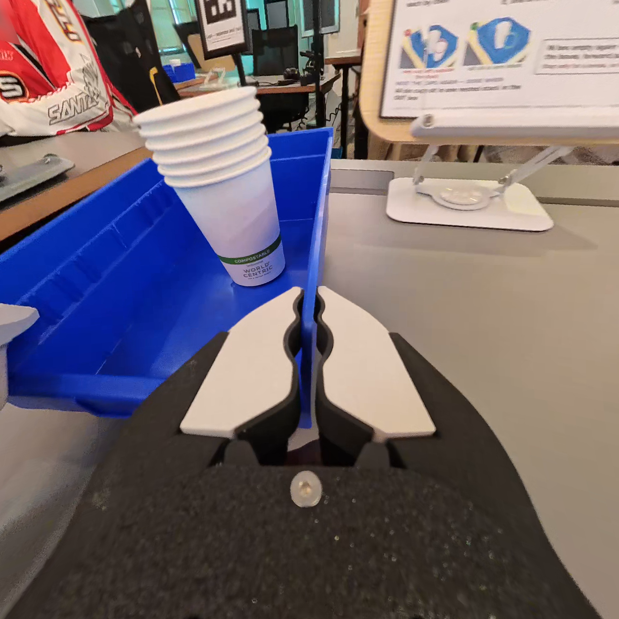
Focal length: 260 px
Q: Which is closest to the camera between the cups @ (228,201) and the bin @ (100,301)?
A: cups
Q: Assess if the point at (47,358) is at a larger distance from the camera than the point at (209,540). Return a boolean.
A: true
Q: Okay, the point at (2,208) versus the point at (124,577): which one's closer to the camera?
A: point at (124,577)
Q: How much distance separates the camera from the point at (387,378) (centimetres)? No need to be exact. Just the number.
A: 8
Q: Depth to the point at (121,85), please. Give it in centimetres. No need to be exact. Just the number.
A: 103
Q: Now find how far the bin @ (100,301) is from the cups @ (228,201). Give it in centimetres. No need to be exact. Just the number.
A: 15
Q: What is the distance between the camera and the point at (182,230) (centimetres)? No need to be exact. Just the number.
A: 33
